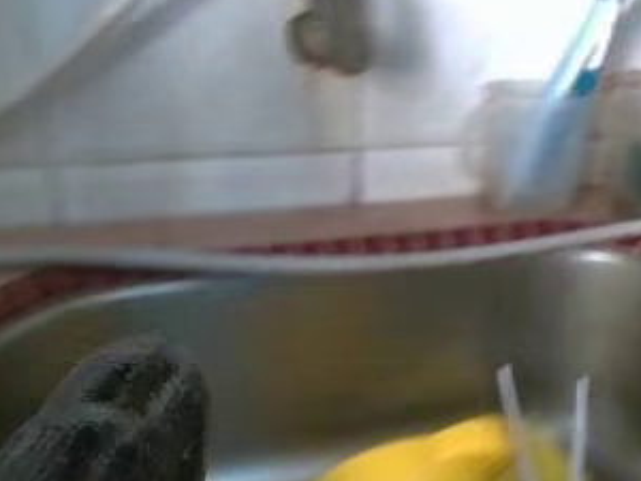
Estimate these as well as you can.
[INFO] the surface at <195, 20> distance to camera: 53 cm.
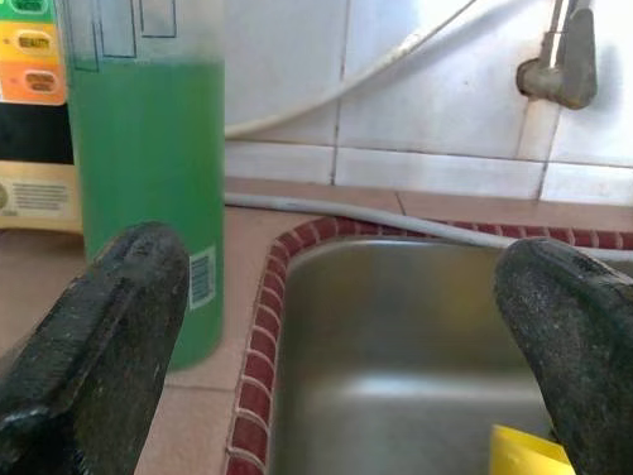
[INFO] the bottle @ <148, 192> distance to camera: 19 cm.
